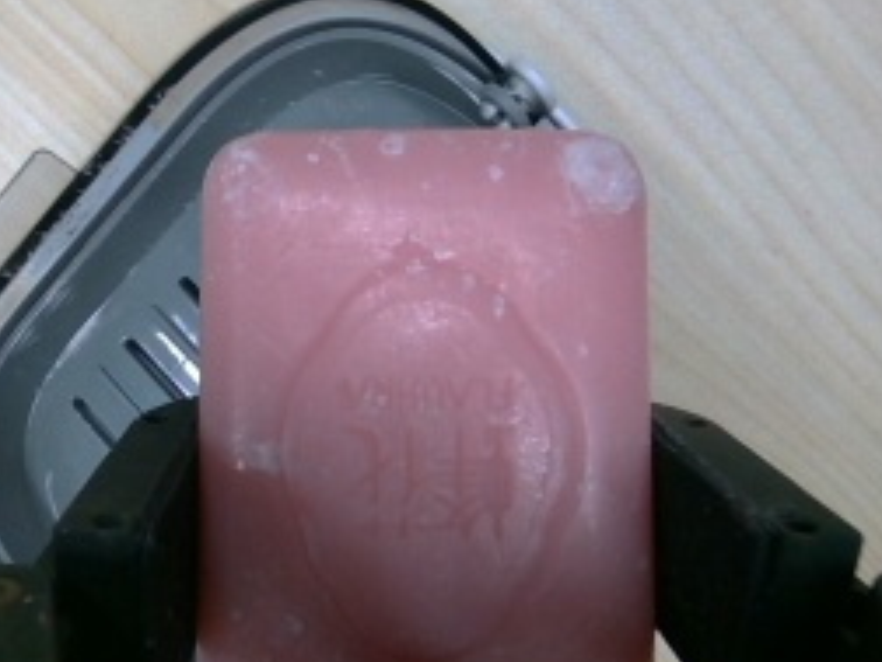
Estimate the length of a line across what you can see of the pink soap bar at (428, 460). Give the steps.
Real size ≈ 5.0 cm
Edges: (204, 460), (649, 460)
Size in the image = 649 − 204 = 445 px
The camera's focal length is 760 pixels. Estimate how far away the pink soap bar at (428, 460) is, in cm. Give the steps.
Depth = focal length × real size / size in the image = 760 × 5.0 / 445 = 8.5 cm
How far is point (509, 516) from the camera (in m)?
0.083
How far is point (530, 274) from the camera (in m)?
0.082
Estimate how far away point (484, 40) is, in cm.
16.0
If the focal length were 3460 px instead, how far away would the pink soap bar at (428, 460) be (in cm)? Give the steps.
Depth = focal length × real size / size in the image = 3460 × 5.0 / 445 = 38.9 cm
